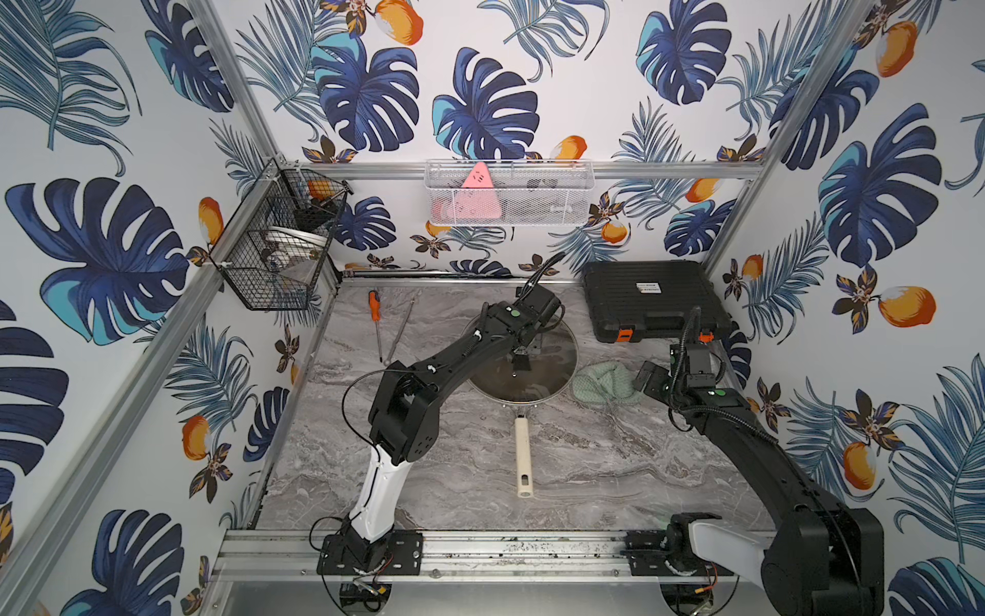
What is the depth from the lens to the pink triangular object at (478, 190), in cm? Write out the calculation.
Edges: (478, 162), (478, 219)
Real size: about 13.1 cm
Size in pixels = 219 - 162 = 57 px
Focal length: about 380 px
Distance = focal length * real size / size in pixels = 380 * 13.1 / 57 = 87.3 cm
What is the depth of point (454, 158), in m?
0.942
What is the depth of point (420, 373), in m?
0.544
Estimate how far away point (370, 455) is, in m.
0.892
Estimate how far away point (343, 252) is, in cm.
123.5
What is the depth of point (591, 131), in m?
0.888
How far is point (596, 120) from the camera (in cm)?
87.4
